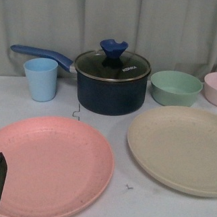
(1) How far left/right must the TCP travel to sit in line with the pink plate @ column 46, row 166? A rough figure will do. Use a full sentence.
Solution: The horizontal offset in the image from the tool tip to the pink plate @ column 46, row 166 is 73 mm left.
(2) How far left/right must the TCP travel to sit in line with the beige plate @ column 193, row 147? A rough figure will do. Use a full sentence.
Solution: The horizontal offset in the image from the tool tip to the beige plate @ column 193, row 147 is 188 mm right.
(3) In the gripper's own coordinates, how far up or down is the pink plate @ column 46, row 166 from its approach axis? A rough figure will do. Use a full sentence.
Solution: From the hand camera's perspective, the pink plate @ column 46, row 166 is offset from the gripper centerline by 250 mm down.
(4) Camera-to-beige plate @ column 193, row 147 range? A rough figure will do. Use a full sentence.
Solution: The beige plate @ column 193, row 147 has a depth from the camera of 487 mm.
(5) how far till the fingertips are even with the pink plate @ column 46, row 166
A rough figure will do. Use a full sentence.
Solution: The remaining forward travel before the fingers are even with the pink plate @ column 46, row 166 is 254 mm.
